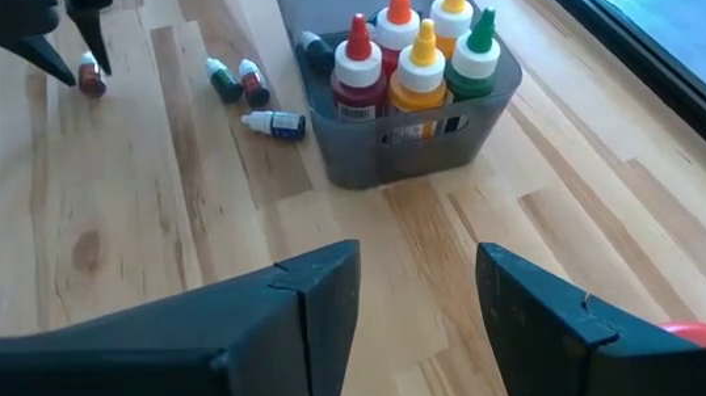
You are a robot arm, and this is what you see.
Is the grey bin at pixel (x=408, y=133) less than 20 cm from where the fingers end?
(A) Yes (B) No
A

